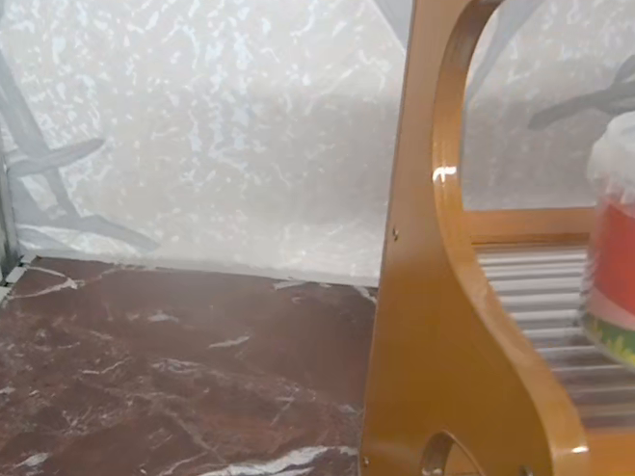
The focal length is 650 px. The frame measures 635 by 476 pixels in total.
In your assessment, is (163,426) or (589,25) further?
(589,25)

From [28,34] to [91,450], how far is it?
30.4 centimetres

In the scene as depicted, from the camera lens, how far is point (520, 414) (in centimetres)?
19.0

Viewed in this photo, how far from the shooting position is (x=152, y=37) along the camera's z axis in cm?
48.7

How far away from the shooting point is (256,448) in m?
0.387

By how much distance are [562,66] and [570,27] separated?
27 millimetres

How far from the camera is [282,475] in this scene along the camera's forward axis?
1.225 ft

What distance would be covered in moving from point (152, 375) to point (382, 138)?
0.247 m

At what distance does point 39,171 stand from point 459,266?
17.01 inches

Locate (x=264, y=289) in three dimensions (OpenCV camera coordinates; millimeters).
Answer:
(-46, 38, 521)

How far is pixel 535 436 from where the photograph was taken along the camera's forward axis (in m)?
0.183

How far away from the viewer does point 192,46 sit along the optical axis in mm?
491

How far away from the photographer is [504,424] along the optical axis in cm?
19.9

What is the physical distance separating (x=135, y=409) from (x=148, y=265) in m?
0.156

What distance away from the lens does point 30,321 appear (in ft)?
1.519

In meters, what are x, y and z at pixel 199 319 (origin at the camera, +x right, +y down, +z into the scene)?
(-0.091, 0.057, 0.483)

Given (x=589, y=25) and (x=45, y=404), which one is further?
(x=589, y=25)

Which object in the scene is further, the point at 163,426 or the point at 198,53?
the point at 198,53

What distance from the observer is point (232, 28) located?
484 mm

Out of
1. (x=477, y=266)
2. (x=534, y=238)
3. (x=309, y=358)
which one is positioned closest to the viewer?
(x=477, y=266)

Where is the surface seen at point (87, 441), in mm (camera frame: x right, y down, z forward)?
(-139, 113, 380)

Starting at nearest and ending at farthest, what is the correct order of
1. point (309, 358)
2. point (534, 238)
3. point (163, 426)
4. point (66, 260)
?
point (534, 238)
point (163, 426)
point (309, 358)
point (66, 260)
